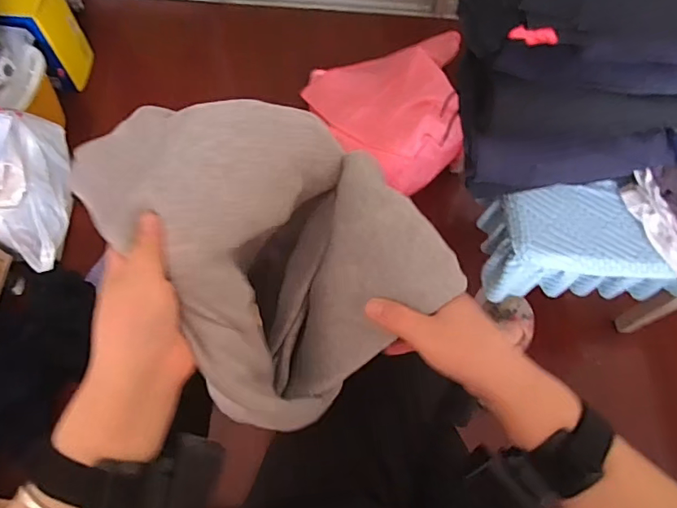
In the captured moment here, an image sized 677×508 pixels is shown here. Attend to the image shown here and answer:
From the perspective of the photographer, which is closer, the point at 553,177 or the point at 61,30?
the point at 553,177

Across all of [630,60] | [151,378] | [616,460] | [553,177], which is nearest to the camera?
[151,378]

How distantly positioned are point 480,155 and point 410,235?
417 millimetres

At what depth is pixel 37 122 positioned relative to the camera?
1.082 m

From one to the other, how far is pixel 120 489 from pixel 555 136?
2.190 ft

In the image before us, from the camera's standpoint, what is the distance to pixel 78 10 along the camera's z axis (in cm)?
149.9

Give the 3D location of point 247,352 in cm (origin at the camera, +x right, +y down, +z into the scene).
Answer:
(-6.7, 7.2, 36.6)

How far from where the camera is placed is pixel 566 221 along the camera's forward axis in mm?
806

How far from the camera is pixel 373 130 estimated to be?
121.7cm

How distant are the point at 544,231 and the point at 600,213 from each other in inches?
4.09

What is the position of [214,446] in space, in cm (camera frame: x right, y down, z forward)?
(-8.5, 13.2, 34.2)

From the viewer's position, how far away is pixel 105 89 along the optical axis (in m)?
1.455

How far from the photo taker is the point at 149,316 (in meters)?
0.307

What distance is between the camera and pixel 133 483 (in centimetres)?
29.4

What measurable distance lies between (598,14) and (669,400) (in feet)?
6.129

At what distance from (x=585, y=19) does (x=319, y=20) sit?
1.220m

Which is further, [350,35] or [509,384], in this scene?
[350,35]

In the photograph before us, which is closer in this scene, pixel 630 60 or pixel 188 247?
pixel 188 247

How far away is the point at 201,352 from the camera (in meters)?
0.336

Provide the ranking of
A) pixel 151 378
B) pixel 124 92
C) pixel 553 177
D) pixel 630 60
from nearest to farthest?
pixel 151 378, pixel 630 60, pixel 553 177, pixel 124 92

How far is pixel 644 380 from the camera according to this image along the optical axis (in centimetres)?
199.3

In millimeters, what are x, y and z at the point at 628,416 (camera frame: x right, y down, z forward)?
(1236, 692, 2121)

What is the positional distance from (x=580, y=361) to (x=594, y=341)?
79 mm
